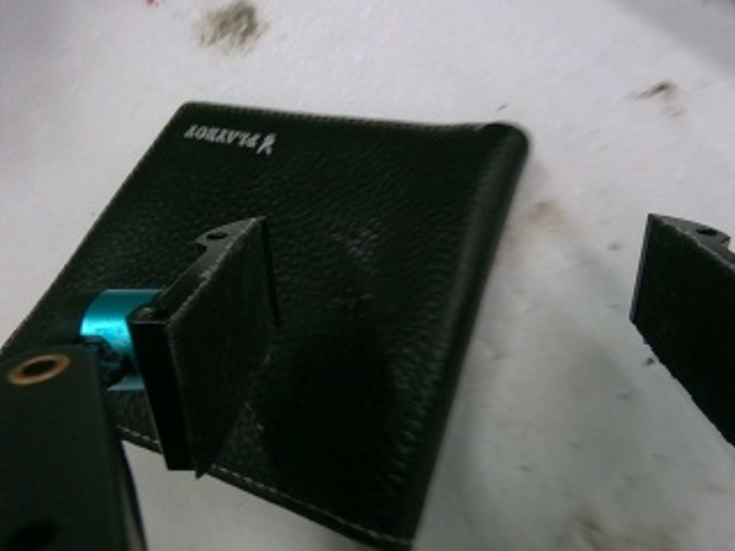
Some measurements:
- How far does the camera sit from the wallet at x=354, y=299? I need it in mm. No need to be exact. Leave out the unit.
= 111
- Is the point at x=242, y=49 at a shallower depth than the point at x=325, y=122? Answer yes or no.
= no
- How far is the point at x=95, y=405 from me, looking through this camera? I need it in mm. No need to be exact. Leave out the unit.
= 54
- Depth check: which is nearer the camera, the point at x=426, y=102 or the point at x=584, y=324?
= point at x=584, y=324
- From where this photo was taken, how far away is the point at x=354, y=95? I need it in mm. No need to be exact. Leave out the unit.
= 161
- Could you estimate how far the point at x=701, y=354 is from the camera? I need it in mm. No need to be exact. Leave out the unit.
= 73
